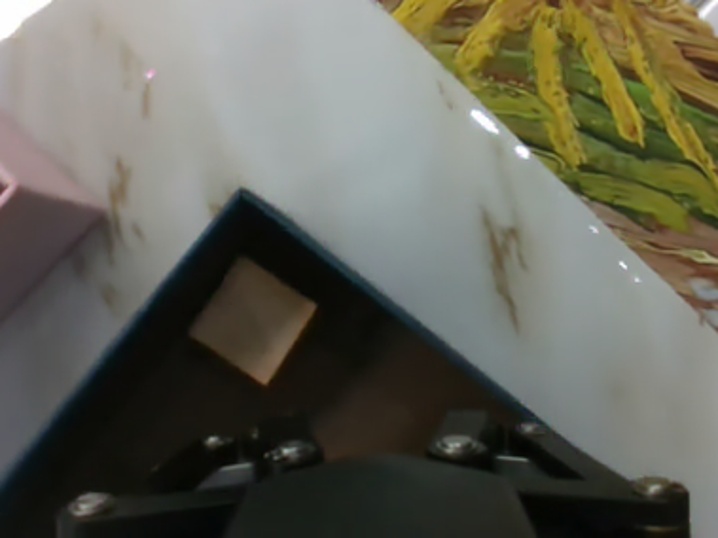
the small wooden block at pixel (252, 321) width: 1.2 inches
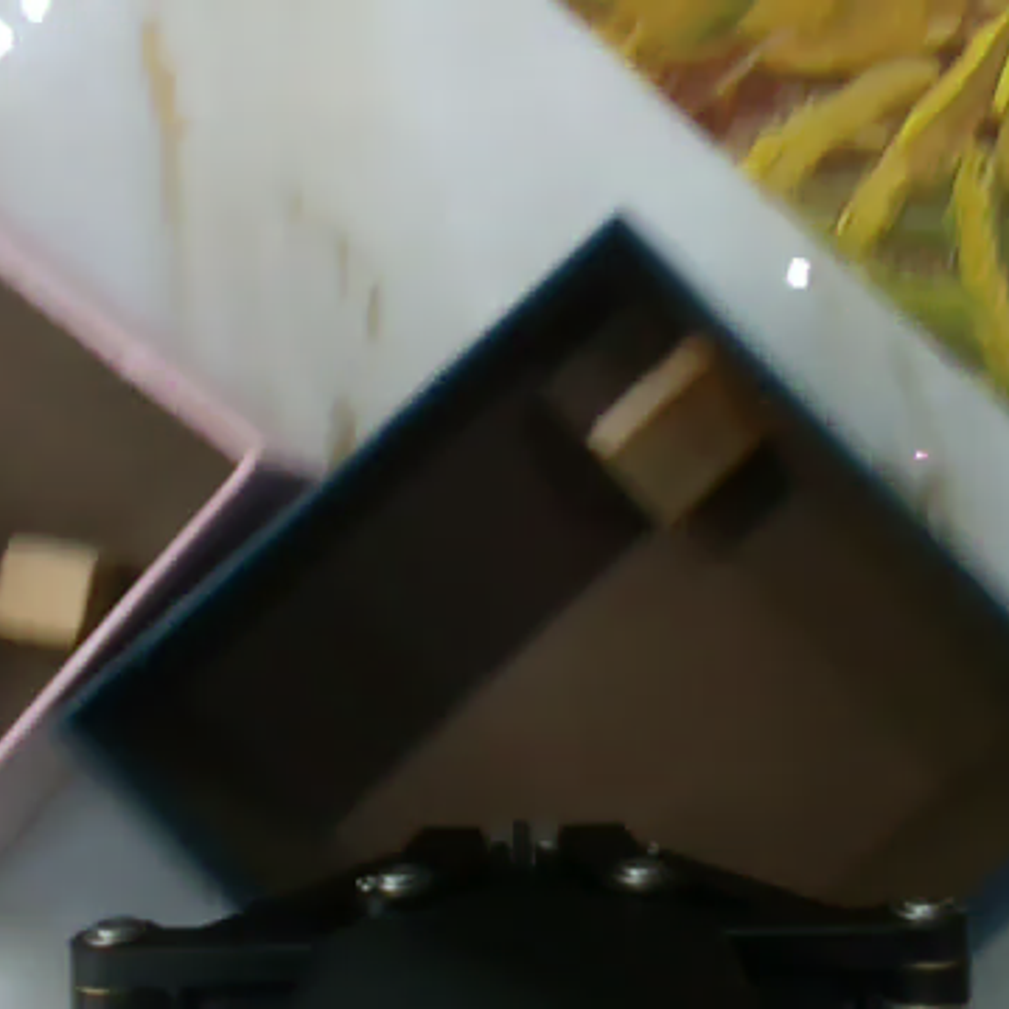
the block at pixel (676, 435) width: 1.3 inches
